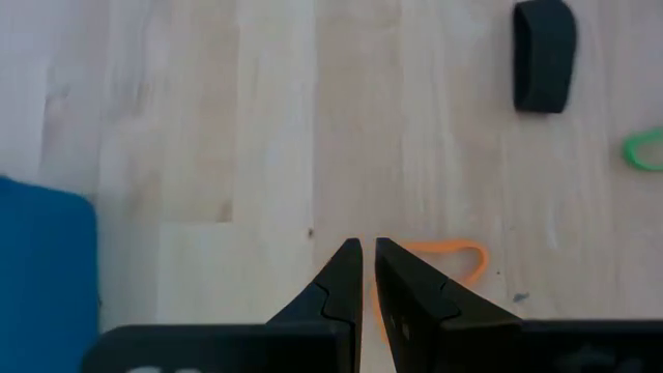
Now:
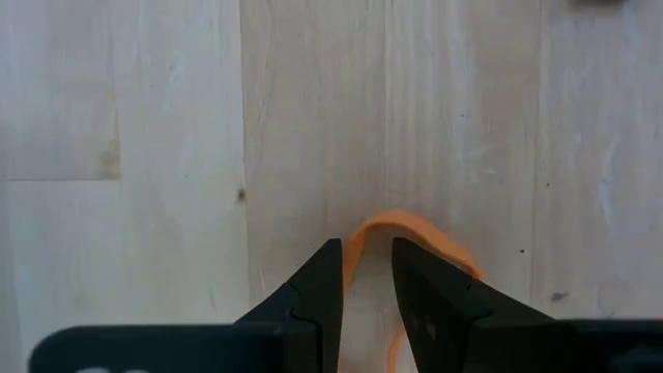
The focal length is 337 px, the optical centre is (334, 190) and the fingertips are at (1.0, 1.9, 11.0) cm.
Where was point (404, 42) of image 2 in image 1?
[414, 142]
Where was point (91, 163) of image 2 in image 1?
[215, 211]
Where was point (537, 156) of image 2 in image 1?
[503, 210]
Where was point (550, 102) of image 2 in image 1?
[509, 176]
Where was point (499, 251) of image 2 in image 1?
[483, 272]
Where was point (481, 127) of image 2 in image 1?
[465, 193]
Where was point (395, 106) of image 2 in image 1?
[410, 182]
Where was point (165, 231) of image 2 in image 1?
[259, 257]
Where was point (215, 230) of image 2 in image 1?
[293, 257]
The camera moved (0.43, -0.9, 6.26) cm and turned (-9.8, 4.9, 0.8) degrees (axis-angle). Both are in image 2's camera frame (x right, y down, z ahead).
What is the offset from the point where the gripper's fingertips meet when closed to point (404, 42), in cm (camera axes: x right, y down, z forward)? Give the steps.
Match in image 1: (414, 142)
Lens distortion: small
Without the rotation = (414, 142) rotated by (9.8, -4.9, -0.8) degrees = (386, 81)
Parallax in y = 81 - 42 = 39 px
Pixels from centre = 81 - 190 = -109 px
Depth = (focal length * move down - pixels from centre * move ahead) / parallax = (337 * (-0.9) - (-109) * 6.26) / 39 = (-303.3 - (-682.34)) / 39 = 379.04 / 39 = 9.7 cm
Right of the camera = (x - centre x) * depth / focal length = (404 - 334) * 9.7 / 337 = 2.0 cm
Down from the camera = (y - centre y) * depth / focal length = (42 - 190) * 9.7 / 337 = -4.3 cm
Offset = (right, down, depth) - fingertips = (2.0, -4.3, 9.7) - (1.0, 1.9, 11.0) = (1.0, -6.2, -1.3) cm
Is that point where the fingertips would close? no
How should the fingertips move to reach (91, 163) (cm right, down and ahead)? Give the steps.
Match in image 1: (215, 211)
Lens distortion: small
Without the rotation = (215, 211) rotated by (9.8, -4.9, -0.8) degrees = (181, 155)
Parallax in x = 181 - 91 = 90 px
Pixels from centre = 181 - 334 = -153 px
Depth = (focal length * move right - pixels from centre * move ahead) / parallax = (337 * 0.43 - (-153) * 6.26) / 90 = (144.91 - (-957.78)) / 90 = 1102.69 / 90 = 12.3 cm
Right of the camera = (x - centre x) * depth / focal length = (91 - 334) * 12.3 / 337 = -8.9 cm
Down from the camera = (y - centre y) * depth / focal length = (163 - 190) * 12.3 / 337 = -1.0 cm
Offset = (right, down, depth) - fingertips = (-8.9, -1.0, 12.3) - (1.0, 1.9, 11.0) = (-9.9, -2.9, 1.3) cm
Is that point where the fingertips would close? no
